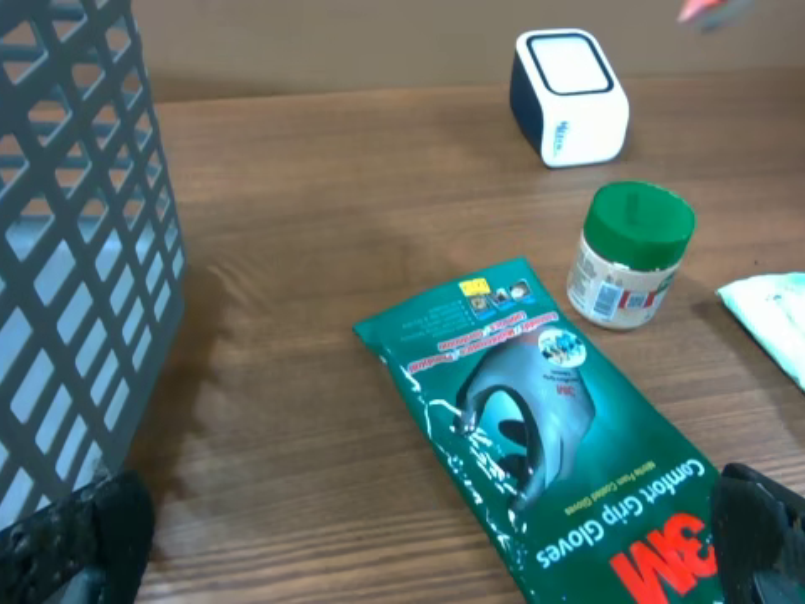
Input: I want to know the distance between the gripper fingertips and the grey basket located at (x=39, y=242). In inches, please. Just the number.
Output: 7.1
